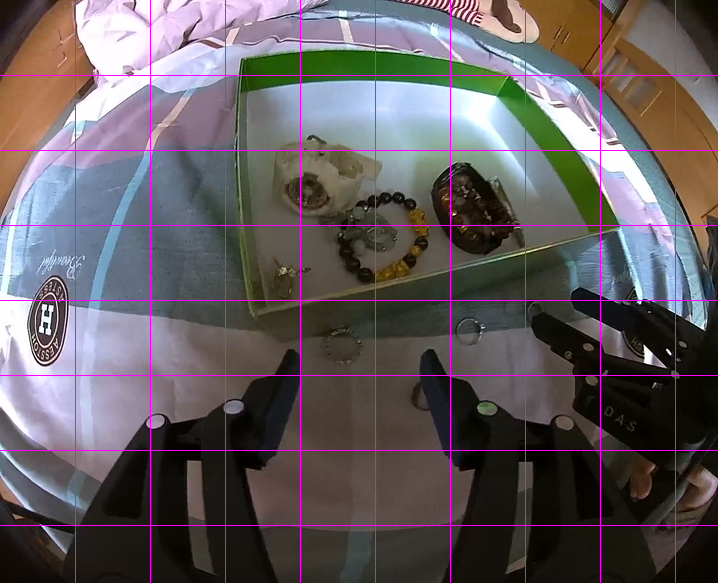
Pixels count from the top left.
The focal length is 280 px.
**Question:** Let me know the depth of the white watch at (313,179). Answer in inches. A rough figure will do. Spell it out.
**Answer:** Six inches

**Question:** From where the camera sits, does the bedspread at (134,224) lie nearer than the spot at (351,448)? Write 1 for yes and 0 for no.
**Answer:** 0

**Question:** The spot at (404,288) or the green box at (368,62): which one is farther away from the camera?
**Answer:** The green box at (368,62)

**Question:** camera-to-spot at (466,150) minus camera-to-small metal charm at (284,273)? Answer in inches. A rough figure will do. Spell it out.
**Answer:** Three inches

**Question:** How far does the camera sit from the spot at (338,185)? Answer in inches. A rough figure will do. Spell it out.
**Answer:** Six inches

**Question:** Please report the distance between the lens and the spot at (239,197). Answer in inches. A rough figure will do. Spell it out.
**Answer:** Four inches

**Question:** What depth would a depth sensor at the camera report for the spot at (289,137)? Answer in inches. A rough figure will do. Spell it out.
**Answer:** Eight inches

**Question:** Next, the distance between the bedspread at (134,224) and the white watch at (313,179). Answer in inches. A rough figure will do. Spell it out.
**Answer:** Six inches

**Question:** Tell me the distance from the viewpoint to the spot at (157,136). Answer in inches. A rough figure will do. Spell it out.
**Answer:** Eight inches

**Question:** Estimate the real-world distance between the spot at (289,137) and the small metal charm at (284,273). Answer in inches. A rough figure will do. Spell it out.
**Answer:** Five inches

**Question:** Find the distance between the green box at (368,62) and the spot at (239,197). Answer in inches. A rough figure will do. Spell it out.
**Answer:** Seven inches

